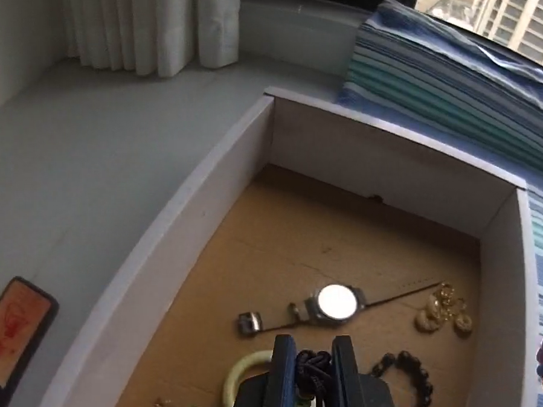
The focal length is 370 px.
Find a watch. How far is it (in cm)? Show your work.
Pixel: (334, 304)
Edge pixels: (332, 283), (345, 322)
Apparent size = √((345 - 332)² + (322 - 283)²) = 41 px
Physical size ≈ 3.8 cm
Depth = focal length × physical size / apparent size = 370 × 3.8 / 41 = 34.3 cm
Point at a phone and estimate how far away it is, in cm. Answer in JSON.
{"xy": [19, 342], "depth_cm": 26.9}
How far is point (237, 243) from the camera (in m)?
0.374
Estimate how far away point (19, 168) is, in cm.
39.8
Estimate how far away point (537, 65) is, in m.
0.552
